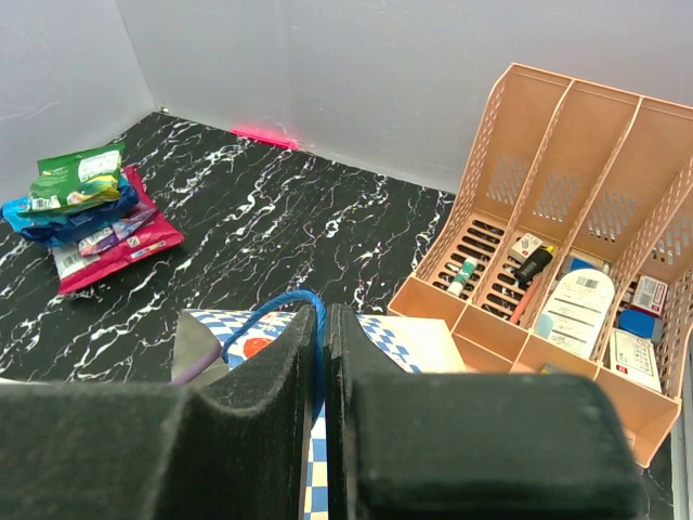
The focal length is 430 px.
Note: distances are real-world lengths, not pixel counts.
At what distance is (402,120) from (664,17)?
0.39 m

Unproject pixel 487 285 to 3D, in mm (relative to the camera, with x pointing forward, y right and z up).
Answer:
(650, 215, -33)

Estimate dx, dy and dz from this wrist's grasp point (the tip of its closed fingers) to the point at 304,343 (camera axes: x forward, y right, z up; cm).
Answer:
(-3.8, -0.3, -0.4)

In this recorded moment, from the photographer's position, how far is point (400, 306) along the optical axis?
21.94 inches

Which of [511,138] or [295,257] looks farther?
[295,257]

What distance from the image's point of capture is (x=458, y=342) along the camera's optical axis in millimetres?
533

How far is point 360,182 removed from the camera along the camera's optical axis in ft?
2.71

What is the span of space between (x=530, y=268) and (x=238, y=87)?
672 millimetres

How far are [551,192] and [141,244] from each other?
645mm

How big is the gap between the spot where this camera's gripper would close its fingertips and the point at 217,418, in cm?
10.9

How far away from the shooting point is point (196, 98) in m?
0.95

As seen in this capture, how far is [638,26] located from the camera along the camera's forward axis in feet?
1.79

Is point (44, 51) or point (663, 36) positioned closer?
point (663, 36)

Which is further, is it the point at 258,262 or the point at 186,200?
the point at 186,200

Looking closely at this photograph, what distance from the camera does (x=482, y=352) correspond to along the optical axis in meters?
0.52

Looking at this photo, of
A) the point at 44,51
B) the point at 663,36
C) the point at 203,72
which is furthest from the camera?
the point at 203,72

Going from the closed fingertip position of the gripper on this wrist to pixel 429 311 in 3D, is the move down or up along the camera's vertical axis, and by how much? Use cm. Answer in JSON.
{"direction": "down", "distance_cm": 4.7}

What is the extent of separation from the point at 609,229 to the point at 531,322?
0.728 feet

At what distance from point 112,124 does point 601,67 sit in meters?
0.95

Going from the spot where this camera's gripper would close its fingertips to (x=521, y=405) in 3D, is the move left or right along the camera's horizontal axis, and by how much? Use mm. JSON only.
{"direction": "right", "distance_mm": 22}

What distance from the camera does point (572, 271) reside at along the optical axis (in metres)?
0.60

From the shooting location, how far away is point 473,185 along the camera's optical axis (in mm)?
671

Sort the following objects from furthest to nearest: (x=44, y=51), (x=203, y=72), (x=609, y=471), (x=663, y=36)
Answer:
(x=203, y=72), (x=44, y=51), (x=663, y=36), (x=609, y=471)

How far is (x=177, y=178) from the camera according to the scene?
83.8cm

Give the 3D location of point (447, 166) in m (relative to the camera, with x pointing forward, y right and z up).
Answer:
(0.797, 0.188, 0.183)

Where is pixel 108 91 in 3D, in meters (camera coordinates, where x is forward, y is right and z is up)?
(0.911, -0.516, 0.373)

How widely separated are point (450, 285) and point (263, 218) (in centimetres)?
34.9
